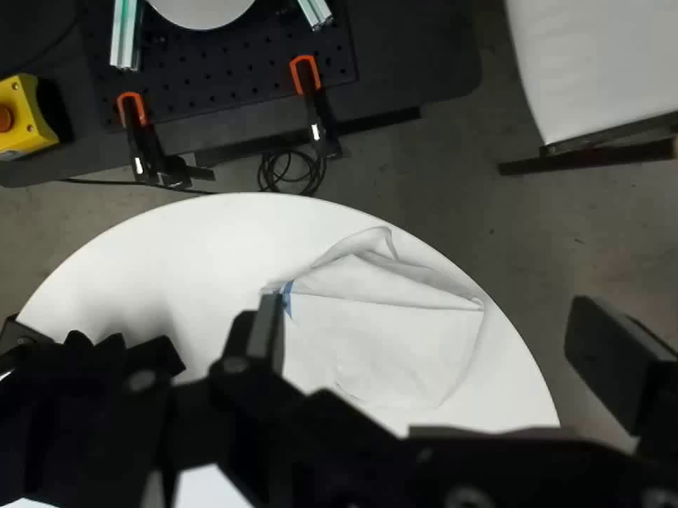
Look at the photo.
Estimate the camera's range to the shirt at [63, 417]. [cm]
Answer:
Estimated at 55 centimeters.
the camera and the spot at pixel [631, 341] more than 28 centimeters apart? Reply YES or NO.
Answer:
NO
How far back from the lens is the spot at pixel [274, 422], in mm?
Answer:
94 millimeters or so.
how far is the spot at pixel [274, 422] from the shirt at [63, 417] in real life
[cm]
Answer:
It's about 56 centimeters.
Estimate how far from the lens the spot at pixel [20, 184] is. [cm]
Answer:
Maybe 64 centimeters.
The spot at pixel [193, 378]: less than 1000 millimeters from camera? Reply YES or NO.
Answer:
YES
